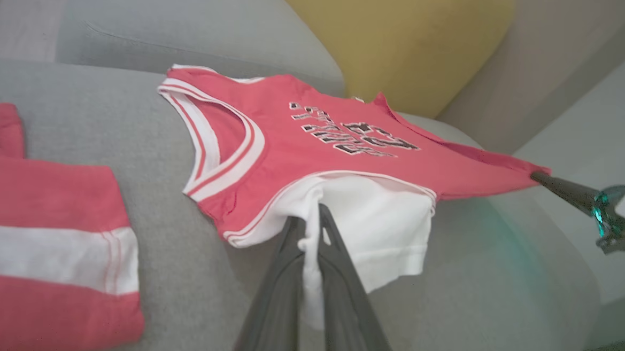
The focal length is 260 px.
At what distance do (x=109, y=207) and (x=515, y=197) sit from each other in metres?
0.620

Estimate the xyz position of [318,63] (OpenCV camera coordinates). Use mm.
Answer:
(13, -255, 609)

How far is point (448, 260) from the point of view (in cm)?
27.3

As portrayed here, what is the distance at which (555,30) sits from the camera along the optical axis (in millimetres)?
618

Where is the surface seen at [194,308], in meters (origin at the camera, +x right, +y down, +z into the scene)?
(-0.069, 0.079, 0.147)

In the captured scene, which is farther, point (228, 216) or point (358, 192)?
point (228, 216)

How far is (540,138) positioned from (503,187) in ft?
2.436

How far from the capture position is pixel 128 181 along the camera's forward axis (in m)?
0.183

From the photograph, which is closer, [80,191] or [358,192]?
[358,192]

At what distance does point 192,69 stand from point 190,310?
26.9 cm

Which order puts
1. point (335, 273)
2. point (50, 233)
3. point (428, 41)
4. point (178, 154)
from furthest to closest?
point (428, 41) → point (178, 154) → point (50, 233) → point (335, 273)

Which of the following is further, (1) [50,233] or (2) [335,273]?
(1) [50,233]

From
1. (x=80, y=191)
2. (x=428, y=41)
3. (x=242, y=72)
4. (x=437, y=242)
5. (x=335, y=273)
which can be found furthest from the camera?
(x=428, y=41)

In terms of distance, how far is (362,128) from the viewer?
377 mm

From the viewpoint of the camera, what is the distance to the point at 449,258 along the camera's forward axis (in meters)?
0.276

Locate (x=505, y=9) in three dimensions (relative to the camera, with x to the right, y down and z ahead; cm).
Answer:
(44.8, -38.7, 60.9)

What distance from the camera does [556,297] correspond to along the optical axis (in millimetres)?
344

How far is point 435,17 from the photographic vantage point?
0.554 metres

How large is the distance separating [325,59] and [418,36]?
212mm

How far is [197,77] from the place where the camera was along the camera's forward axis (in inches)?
12.04

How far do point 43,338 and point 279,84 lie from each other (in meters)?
0.354

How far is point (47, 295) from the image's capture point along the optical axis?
98 millimetres

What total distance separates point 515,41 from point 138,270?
36.49 inches
